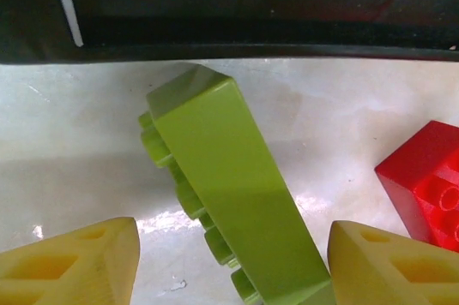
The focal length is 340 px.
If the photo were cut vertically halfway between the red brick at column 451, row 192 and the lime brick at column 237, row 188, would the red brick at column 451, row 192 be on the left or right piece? Right.
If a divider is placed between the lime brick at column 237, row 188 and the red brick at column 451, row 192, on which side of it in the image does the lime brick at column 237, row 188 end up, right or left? Left.
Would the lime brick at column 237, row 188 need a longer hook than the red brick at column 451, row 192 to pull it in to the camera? No.
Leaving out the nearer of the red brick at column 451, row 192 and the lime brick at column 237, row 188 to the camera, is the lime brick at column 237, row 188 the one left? No.
